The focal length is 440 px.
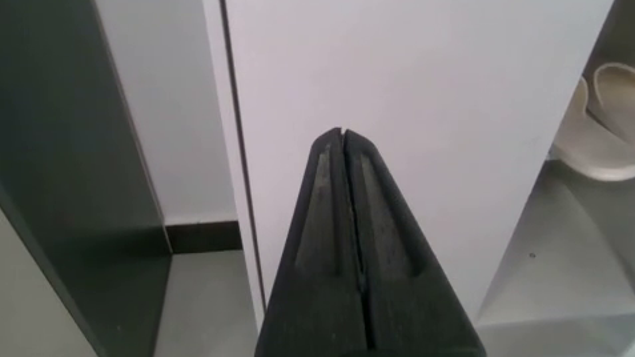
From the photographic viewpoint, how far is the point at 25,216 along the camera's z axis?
33.6cm

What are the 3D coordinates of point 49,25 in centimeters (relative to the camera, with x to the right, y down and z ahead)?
(-23.8, -13.6, 38.2)

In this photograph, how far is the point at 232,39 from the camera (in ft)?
0.825

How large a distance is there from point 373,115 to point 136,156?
1.356ft

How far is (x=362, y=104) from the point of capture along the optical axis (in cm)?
29.5

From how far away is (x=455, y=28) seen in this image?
0.267 meters

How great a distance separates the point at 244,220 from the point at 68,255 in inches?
7.14

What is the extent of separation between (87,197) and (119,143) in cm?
11.3

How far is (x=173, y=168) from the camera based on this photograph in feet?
2.129

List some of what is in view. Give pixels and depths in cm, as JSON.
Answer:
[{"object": "white slippers", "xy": [622, 117], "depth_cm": 45.5}]

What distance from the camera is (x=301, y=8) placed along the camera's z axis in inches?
9.64

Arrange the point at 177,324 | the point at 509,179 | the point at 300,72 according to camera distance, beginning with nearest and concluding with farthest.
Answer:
the point at 300,72 < the point at 509,179 < the point at 177,324

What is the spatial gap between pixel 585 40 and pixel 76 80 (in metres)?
0.437

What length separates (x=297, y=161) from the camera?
32.0 centimetres

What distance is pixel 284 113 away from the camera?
29.1 centimetres

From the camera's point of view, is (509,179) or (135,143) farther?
(135,143)

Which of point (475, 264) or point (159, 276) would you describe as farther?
point (159, 276)

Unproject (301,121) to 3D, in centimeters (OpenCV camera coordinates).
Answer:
(-1.1, -3.8, 29.7)
